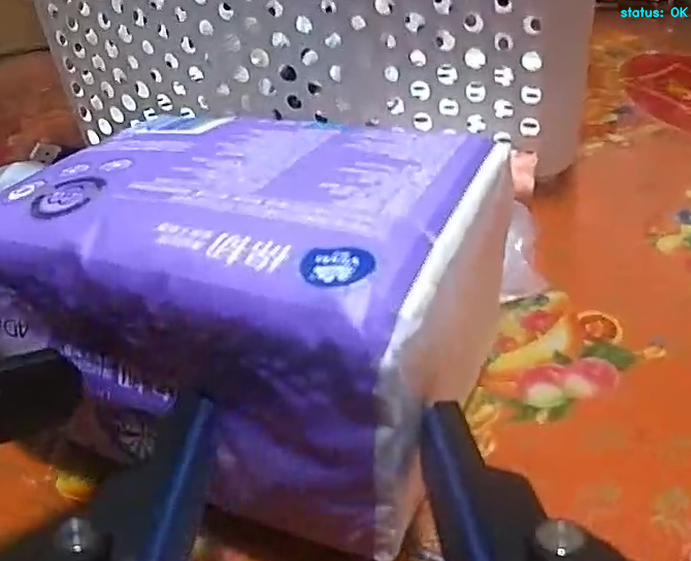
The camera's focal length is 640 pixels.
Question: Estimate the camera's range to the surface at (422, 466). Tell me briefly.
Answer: Roughly 113 millimetres.

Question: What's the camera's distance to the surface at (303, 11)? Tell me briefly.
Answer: 243 millimetres, roughly.

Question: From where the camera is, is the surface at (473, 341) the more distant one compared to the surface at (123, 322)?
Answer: yes

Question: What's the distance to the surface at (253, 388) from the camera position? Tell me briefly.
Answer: Estimated at 112 millimetres.

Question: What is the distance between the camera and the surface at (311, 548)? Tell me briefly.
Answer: I'd estimate 152 millimetres.

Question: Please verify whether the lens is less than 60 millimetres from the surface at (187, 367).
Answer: no

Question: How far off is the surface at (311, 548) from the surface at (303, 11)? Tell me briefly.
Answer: Looks like 200 millimetres.

